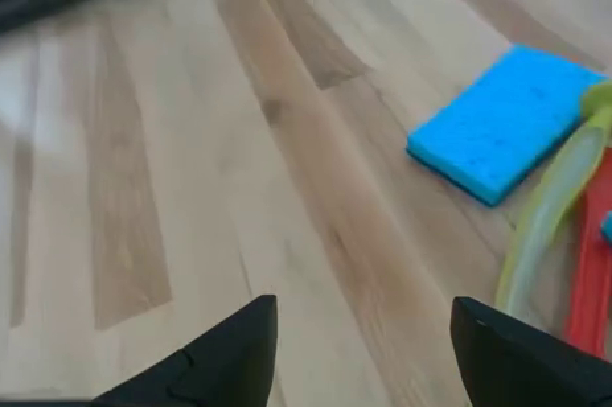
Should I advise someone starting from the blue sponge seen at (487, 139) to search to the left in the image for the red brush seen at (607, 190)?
no
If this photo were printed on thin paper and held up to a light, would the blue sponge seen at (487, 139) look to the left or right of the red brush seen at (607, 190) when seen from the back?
right
